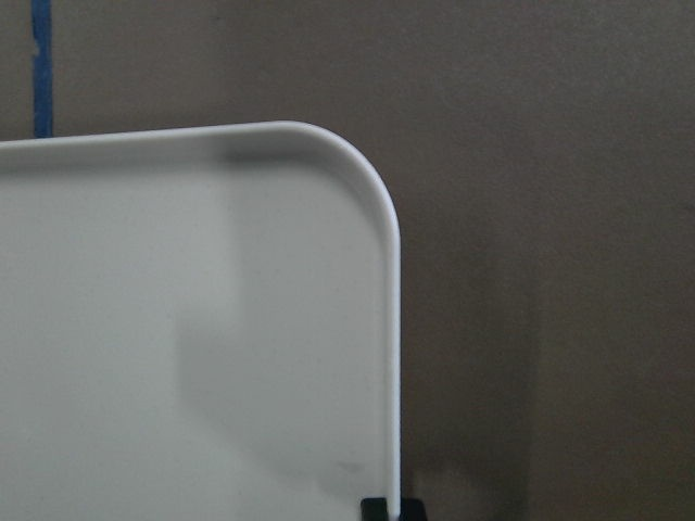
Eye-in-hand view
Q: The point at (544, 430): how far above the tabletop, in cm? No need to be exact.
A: 0
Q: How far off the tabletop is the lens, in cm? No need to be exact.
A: 17
